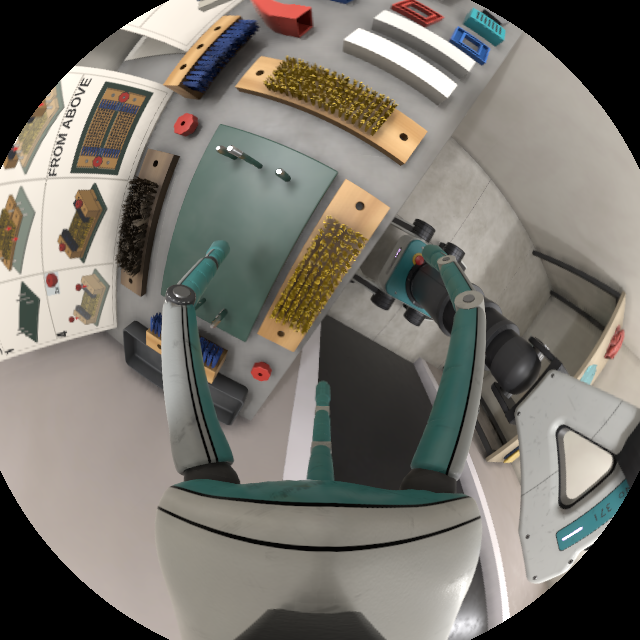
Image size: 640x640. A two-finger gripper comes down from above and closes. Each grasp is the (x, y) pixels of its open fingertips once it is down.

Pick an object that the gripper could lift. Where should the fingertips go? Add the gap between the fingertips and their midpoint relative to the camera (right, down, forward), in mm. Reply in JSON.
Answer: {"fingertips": [[327, 135], [369, 87]], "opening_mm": 83, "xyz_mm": [30, -216, 141]}

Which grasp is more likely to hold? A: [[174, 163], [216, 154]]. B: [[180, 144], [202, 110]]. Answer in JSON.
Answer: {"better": "B", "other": "misses"}

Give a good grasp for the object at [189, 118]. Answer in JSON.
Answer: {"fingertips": [[178, 143], [201, 110]]}

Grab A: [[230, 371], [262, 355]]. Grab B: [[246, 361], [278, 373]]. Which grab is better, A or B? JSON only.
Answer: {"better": "B", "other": "slips"}

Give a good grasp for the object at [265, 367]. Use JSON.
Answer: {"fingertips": [[247, 361], [277, 373]]}

